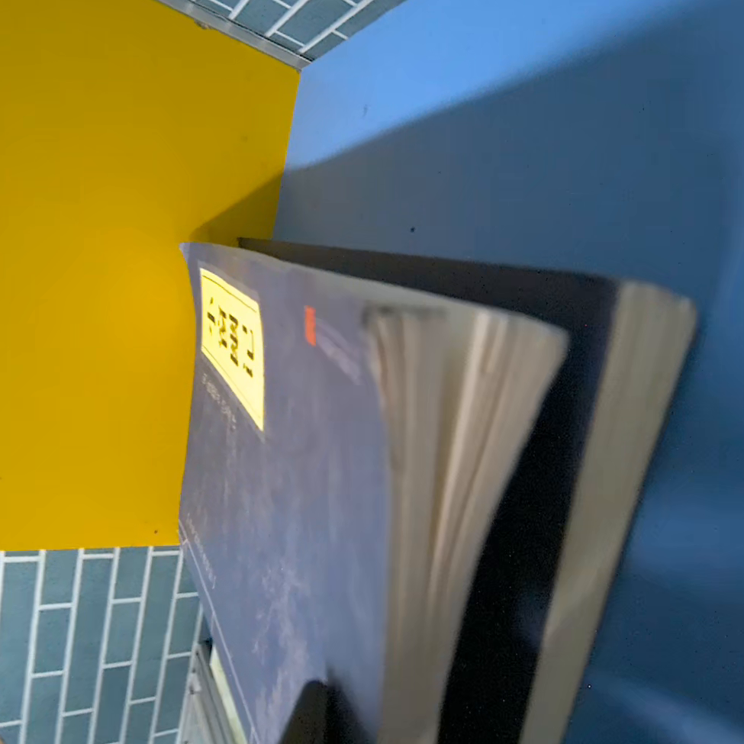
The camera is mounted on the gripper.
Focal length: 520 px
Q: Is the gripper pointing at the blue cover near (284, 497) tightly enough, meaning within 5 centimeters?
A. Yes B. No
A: A.
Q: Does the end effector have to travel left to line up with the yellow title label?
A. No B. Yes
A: B.
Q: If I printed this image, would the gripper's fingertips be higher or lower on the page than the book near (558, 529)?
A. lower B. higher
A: A.
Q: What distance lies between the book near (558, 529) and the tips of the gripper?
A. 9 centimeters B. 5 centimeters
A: B.
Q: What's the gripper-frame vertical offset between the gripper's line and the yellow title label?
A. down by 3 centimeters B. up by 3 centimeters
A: B.
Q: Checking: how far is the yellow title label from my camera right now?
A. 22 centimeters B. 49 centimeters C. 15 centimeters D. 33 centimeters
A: C.
